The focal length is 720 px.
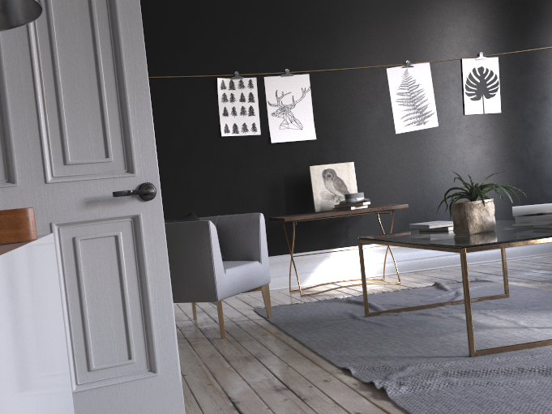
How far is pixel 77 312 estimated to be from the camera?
2.88 metres

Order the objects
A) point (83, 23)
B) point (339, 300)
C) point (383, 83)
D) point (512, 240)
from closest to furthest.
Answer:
point (83, 23) → point (512, 240) → point (339, 300) → point (383, 83)

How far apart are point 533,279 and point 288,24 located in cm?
327

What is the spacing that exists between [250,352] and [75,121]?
1.93m

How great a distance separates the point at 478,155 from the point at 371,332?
12.1ft

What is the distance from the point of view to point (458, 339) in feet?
13.4

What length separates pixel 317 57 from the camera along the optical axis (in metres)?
7.18

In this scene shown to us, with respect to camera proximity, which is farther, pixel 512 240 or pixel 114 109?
pixel 512 240

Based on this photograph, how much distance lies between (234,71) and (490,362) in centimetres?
427

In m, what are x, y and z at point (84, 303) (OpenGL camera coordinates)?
(-0.78, -0.40, -2.89)

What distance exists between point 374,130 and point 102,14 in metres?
4.65

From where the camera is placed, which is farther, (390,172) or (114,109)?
(390,172)

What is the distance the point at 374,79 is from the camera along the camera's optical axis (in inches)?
288

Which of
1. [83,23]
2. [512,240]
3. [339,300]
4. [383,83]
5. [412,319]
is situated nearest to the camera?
[83,23]

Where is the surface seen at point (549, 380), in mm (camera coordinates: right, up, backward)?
(1163, -742, -3142)

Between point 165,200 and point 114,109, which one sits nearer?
point 114,109

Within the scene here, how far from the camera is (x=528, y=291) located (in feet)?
18.0

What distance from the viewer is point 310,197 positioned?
714 centimetres

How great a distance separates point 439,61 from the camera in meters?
7.49

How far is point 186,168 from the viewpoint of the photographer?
685 cm

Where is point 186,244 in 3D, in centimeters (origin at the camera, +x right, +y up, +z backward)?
(-60, -25, -479)

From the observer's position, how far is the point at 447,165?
751 cm

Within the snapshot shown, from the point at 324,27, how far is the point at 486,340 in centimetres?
411
